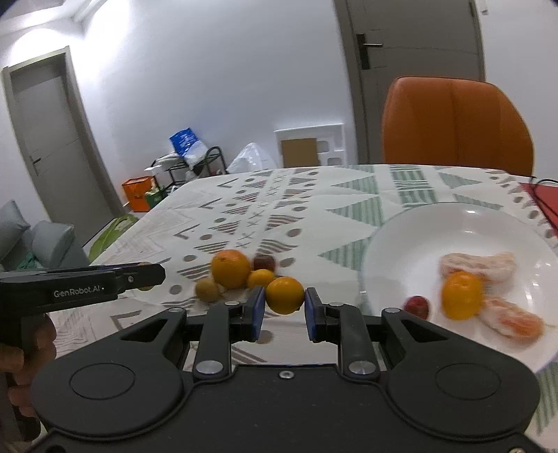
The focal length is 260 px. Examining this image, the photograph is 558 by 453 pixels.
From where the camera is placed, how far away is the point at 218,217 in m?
0.40

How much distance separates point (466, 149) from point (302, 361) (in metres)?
0.72

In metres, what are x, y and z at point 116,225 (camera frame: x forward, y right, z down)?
(2.301, -1.778, -0.053)

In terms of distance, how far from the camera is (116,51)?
153.9 centimetres

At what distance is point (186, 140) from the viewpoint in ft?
5.87

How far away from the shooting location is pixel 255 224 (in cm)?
35.5

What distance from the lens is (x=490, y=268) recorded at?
0.587ft

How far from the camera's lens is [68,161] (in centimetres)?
185.1

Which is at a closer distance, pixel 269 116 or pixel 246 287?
pixel 246 287

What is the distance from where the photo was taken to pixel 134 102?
1.83 meters

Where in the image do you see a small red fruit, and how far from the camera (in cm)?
(417, 307), 17.4 cm

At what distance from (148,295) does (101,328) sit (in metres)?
0.08

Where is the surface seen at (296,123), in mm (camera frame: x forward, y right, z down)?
(1633, 64, -712)

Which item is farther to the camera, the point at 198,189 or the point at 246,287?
the point at 198,189

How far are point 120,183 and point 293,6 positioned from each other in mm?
2383

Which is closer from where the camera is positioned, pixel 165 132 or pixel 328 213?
pixel 328 213

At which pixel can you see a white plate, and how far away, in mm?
(453, 227), 238 mm

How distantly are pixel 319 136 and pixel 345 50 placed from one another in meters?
0.60

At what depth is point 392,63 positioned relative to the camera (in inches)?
47.96
